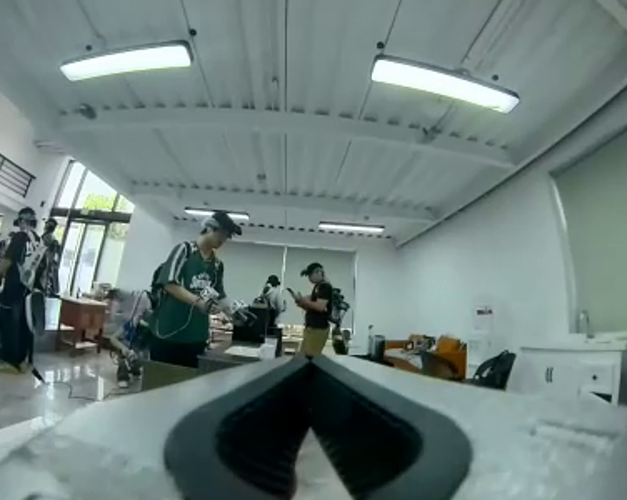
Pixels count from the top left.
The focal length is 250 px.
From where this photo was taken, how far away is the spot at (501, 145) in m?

2.26

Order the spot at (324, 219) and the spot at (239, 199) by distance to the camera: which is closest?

spot at (239, 199)

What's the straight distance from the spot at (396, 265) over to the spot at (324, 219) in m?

1.93

